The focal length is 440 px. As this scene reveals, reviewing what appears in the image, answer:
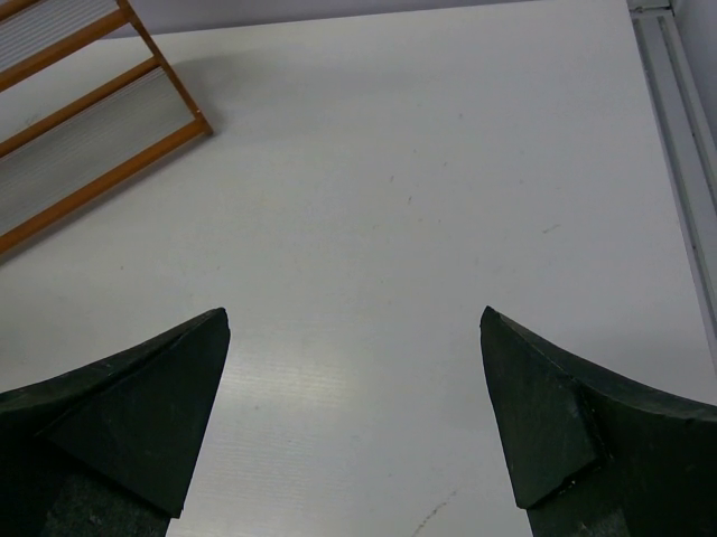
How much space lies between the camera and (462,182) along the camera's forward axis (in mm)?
487

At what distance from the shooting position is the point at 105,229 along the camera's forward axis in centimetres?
54.1

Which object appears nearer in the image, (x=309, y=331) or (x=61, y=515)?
(x=61, y=515)

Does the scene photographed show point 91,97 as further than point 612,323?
Yes

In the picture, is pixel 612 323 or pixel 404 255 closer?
pixel 612 323

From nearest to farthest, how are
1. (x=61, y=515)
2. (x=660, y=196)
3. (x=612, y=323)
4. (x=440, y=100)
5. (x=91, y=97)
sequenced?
(x=61, y=515), (x=612, y=323), (x=660, y=196), (x=440, y=100), (x=91, y=97)

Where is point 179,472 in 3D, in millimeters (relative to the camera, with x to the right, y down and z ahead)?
(-49, 54, 114)

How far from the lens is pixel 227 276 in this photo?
483mm

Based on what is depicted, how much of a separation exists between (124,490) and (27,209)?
644mm

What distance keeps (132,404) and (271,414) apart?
1.119 feet

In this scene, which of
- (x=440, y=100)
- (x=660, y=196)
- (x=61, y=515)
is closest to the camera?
(x=61, y=515)

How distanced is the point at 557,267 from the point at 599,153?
149 millimetres

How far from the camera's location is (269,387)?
1.388ft

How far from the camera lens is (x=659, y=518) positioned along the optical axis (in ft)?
0.201

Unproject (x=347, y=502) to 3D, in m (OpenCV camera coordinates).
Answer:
(-0.017, 0.200, 0.369)

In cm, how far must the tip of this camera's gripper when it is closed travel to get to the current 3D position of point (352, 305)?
29.7

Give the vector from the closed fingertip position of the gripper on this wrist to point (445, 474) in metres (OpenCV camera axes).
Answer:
(0.070, 0.156, 0.217)

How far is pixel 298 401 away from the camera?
413 millimetres

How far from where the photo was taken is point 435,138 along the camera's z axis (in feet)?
1.704

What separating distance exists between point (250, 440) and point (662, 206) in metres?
0.462

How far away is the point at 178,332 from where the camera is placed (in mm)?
119

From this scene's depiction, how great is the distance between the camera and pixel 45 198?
58.0cm

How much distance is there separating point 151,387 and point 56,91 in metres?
0.763

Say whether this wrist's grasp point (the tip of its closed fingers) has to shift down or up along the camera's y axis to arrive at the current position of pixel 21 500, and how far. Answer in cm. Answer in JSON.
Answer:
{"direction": "down", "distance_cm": 1.7}

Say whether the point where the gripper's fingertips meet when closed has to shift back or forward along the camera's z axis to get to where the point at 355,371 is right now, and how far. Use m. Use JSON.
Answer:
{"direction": "forward", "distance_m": 0.267}

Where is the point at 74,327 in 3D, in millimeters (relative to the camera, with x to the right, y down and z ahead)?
(-328, 68, 488)

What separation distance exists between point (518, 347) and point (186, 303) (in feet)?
1.429
